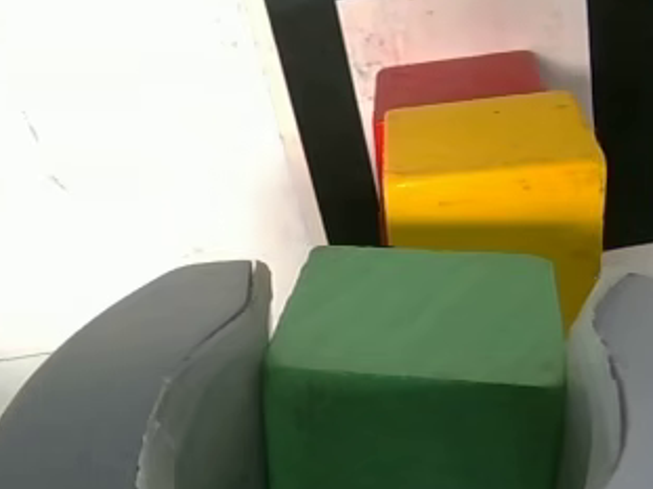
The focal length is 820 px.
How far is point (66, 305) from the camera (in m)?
0.280
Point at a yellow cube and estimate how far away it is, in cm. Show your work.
Position in the image: (492, 181)
Edge pixels: (385, 209), (603, 209)
Apparent span = 603 - 385 = 218 px
Actual span: about 3.9 cm
Distance = focal length * actual span / apparent span = 820 * 3.9 / 218 = 14.7 cm
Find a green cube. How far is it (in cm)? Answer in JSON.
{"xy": [416, 408], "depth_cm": 10.7}
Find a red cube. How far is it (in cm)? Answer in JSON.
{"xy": [456, 78], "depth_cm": 20.5}
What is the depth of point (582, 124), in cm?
16.0
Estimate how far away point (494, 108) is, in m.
0.174
